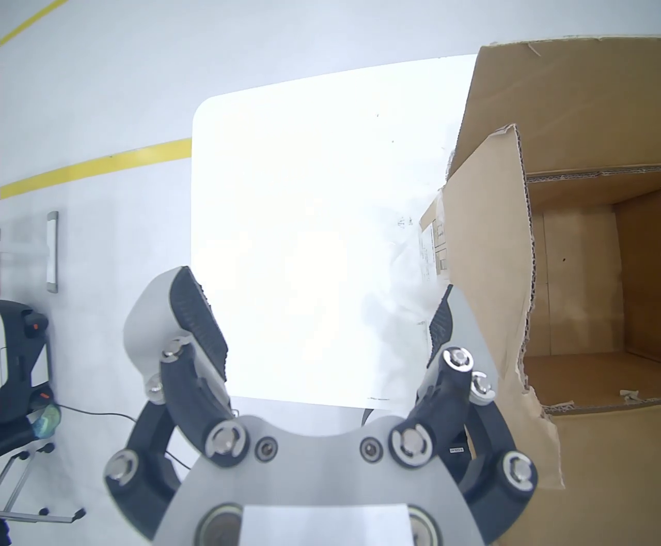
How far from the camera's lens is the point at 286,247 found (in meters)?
0.447

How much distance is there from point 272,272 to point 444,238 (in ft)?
0.971

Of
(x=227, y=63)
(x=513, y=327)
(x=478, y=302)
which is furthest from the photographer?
(x=227, y=63)

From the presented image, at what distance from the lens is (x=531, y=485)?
0.058 meters

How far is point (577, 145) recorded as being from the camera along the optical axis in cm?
19.6

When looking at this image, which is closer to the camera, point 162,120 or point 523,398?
point 523,398

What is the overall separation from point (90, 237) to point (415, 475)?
1837mm

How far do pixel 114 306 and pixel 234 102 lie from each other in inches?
52.11

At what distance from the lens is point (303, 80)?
442 millimetres

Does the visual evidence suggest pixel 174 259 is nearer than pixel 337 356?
No

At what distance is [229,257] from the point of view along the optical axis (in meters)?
0.468

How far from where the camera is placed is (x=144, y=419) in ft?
0.256

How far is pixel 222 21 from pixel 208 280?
1.547 metres

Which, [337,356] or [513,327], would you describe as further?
[337,356]

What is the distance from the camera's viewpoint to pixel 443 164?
1.298 ft

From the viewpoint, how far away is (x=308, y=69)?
1101mm

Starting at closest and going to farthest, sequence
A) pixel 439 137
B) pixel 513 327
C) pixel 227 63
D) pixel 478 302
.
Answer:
pixel 513 327
pixel 478 302
pixel 439 137
pixel 227 63

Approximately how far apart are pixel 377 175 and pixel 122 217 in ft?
4.743

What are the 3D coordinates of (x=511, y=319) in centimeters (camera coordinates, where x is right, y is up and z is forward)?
(11.3, -2.6, 14.2)

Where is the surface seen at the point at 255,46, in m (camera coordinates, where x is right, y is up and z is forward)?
(-0.329, 1.130, 1.154)

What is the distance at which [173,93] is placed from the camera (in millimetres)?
1232

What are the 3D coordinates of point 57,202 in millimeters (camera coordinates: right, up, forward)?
(-1593, 438, 1366)

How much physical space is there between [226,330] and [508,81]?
49.9cm
